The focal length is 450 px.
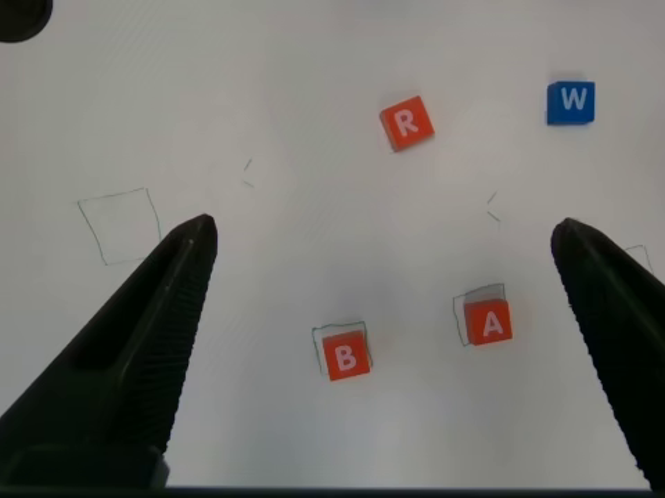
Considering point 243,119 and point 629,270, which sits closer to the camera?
point 629,270

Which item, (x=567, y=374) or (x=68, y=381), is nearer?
(x=68, y=381)

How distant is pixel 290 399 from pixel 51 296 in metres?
0.19

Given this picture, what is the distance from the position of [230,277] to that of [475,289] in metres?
0.19

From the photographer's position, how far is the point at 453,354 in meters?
0.34

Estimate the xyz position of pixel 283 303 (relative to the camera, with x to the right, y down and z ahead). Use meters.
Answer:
(-0.036, 0.040, 0.333)

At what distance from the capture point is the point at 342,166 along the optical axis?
331mm

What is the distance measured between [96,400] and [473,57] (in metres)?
0.34

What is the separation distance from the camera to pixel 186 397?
13.08 inches

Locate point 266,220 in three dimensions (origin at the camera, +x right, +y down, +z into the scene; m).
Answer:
(-0.048, -0.021, 0.329)

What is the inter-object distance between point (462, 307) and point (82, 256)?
0.924 feet

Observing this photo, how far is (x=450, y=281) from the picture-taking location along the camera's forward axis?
1.115 ft

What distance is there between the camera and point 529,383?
1.142 feet

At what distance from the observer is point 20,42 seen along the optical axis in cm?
31.3

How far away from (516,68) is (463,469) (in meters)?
0.31

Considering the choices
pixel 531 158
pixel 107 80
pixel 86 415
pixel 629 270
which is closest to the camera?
pixel 86 415

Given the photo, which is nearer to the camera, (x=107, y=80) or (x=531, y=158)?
(x=107, y=80)

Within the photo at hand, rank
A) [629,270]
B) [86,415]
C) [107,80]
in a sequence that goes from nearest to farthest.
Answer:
[86,415], [629,270], [107,80]

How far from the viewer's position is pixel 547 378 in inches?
13.73

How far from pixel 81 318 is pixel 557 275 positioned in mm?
359

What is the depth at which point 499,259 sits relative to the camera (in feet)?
1.12

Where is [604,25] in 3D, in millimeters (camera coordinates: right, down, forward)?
(211, -174, 337)

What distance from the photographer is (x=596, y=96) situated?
339mm
